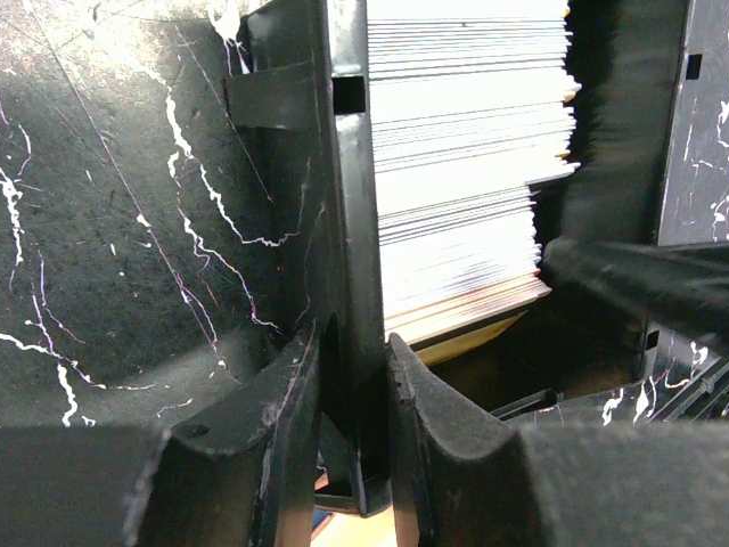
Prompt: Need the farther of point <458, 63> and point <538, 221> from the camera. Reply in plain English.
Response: Comparing point <538, 221> and point <458, 63>, the more distant object is point <538, 221>.

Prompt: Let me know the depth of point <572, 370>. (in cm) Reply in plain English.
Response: The scene depth at point <572, 370> is 20.0 cm.

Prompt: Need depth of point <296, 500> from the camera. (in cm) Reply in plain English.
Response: The scene depth at point <296, 500> is 9.3 cm.

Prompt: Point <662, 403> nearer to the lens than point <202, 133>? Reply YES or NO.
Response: NO

